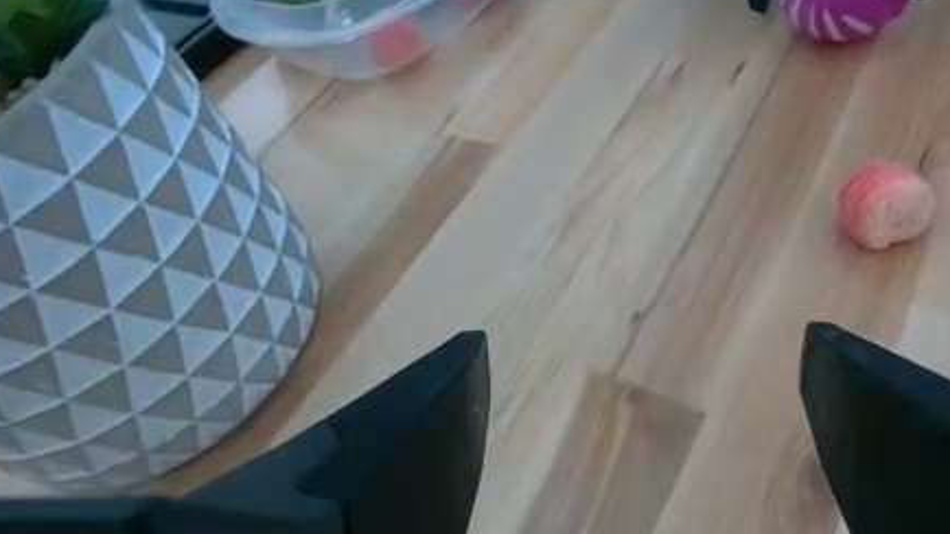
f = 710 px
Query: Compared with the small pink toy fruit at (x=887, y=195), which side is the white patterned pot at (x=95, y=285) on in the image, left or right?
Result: left
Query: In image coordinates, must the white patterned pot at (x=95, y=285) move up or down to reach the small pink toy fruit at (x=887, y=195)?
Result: up
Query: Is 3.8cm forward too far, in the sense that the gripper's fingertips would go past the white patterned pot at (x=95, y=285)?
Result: No
